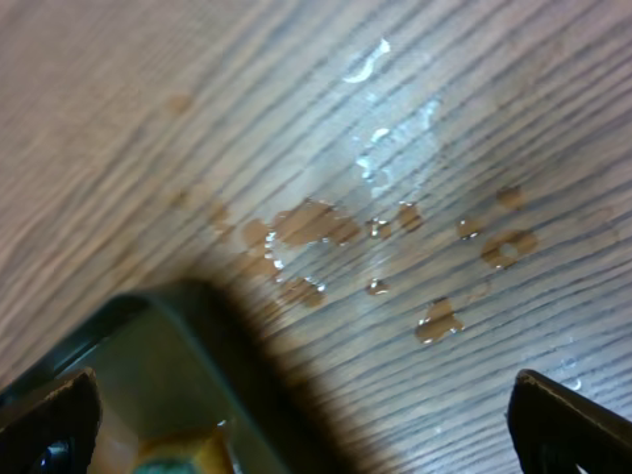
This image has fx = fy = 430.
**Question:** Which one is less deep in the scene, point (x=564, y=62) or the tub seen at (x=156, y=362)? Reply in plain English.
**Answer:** The nearer one is point (x=564, y=62).

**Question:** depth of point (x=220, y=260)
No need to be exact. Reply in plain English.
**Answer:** Looks like 21 cm.

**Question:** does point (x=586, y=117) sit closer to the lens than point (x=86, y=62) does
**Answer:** yes

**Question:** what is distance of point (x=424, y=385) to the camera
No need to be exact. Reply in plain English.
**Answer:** Approximately 20 cm.

